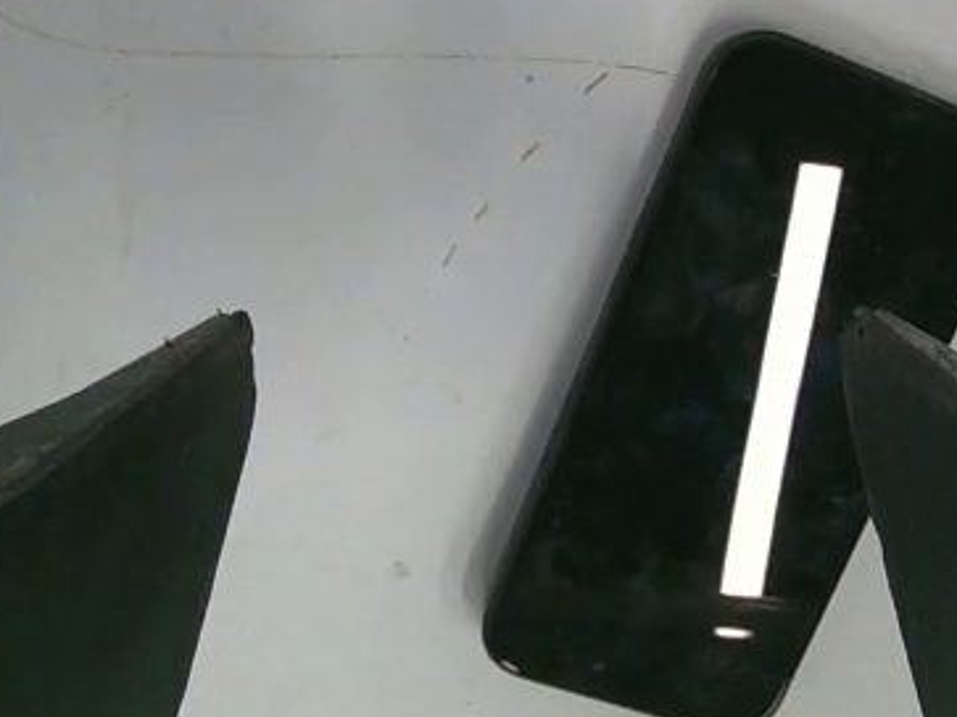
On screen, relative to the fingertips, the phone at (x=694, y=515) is lower.
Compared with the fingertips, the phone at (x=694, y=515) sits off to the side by 3 cm right.
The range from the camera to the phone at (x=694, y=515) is 22 cm.
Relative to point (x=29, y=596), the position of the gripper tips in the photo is higher.
